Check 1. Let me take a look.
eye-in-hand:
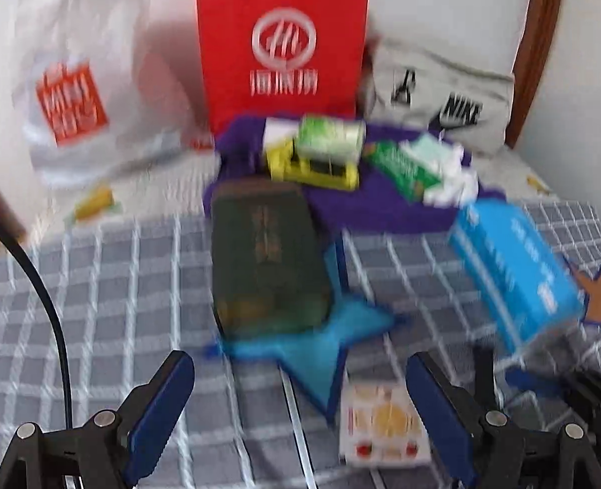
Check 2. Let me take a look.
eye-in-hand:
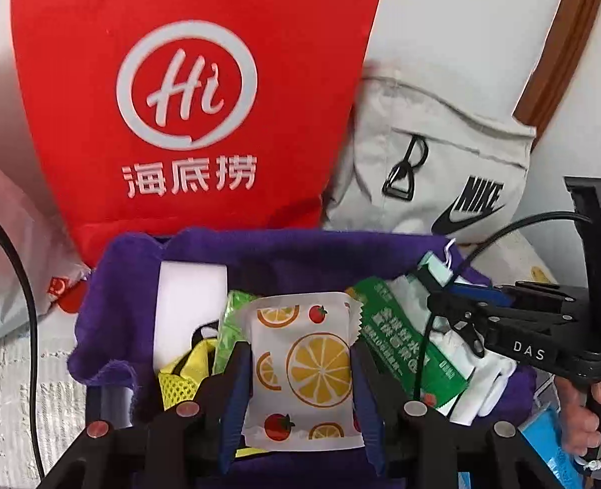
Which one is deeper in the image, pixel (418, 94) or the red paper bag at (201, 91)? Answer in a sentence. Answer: Between the red paper bag at (201, 91) and pixel (418, 94), the object deeper in the scene is pixel (418, 94).
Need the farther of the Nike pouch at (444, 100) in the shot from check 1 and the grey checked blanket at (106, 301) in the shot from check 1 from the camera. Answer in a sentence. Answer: Of the Nike pouch at (444, 100) in the shot from check 1 and the grey checked blanket at (106, 301) in the shot from check 1, the one with the larger depth is the Nike pouch.
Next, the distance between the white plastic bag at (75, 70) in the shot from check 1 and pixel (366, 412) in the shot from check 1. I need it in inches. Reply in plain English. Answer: Straight-line distance, the white plastic bag at (75, 70) in the shot from check 1 to pixel (366, 412) in the shot from check 1: 17.0 inches.
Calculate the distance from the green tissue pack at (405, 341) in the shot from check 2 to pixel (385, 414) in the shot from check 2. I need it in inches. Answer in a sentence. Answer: The segment joining the green tissue pack at (405, 341) in the shot from check 2 and pixel (385, 414) in the shot from check 2 has a length of 6.2 inches.
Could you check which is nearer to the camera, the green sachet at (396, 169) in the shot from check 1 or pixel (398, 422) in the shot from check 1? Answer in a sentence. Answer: The green sachet at (396, 169) in the shot from check 1 and pixel (398, 422) in the shot from check 1 differ in depth, and the closer of them is pixel (398, 422) in the shot from check 1.
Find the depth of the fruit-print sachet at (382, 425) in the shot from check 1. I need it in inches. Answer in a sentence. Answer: The range from the camera to the fruit-print sachet at (382, 425) in the shot from check 1 is 7.1 inches.
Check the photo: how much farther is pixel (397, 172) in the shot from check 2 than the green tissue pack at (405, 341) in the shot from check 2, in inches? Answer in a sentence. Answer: The depth of pixel (397, 172) in the shot from check 2 exceeds that of the green tissue pack at (405, 341) in the shot from check 2 by 2.1 inches.
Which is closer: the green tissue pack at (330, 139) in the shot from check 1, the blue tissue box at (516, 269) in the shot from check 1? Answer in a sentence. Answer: Comparing how far the green tissue pack at (330, 139) in the shot from check 1 and the blue tissue box at (516, 269) in the shot from check 1 are from the camera, the nearer is the blue tissue box.
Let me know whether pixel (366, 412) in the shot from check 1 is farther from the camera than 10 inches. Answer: no
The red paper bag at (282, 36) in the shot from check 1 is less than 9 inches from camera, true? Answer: no
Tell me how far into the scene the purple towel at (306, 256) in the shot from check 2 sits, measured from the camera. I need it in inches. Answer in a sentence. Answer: The purple towel at (306, 256) in the shot from check 2 has a depth from the camera of 10.7 inches.
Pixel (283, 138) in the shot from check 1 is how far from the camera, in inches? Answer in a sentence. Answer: Looking through the camera, pixel (283, 138) in the shot from check 1 is about 14.4 inches away.
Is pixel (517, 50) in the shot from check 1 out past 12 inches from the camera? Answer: yes
